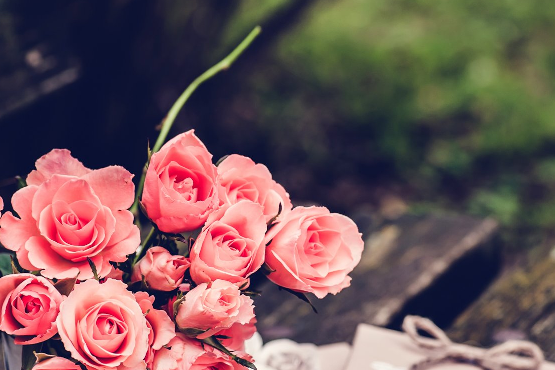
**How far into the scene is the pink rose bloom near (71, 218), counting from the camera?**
21.2 inches.

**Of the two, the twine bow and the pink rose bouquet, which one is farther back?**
The twine bow.

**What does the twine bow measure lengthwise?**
2.9 inches.

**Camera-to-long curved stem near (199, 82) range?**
23.9 inches.

